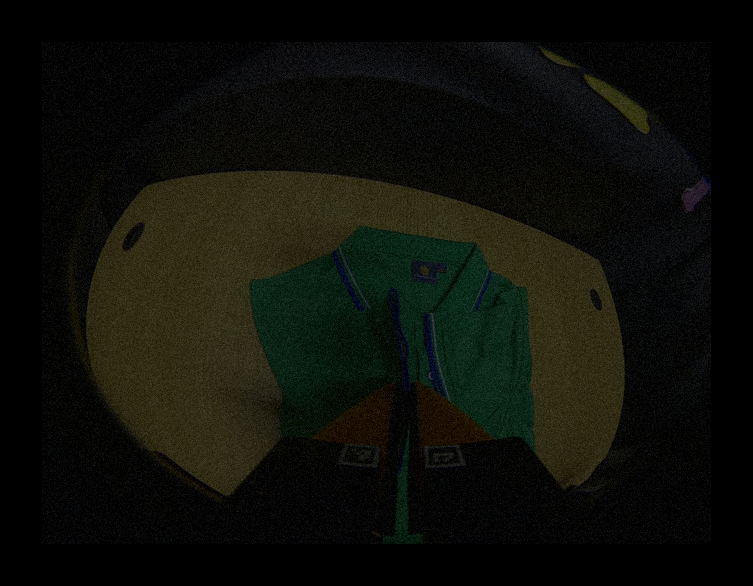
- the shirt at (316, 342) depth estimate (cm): 17.8
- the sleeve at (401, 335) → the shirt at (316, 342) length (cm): 7.2
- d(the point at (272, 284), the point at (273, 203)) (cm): 12.4
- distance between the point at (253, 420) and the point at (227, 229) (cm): 22.1
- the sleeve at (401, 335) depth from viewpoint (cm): 18.3
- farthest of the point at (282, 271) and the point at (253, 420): point at (282, 271)
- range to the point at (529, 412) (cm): 16.1
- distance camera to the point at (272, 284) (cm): 18.9
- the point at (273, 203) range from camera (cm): 23.1
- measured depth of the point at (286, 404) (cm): 15.2
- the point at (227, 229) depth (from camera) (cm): 20.5
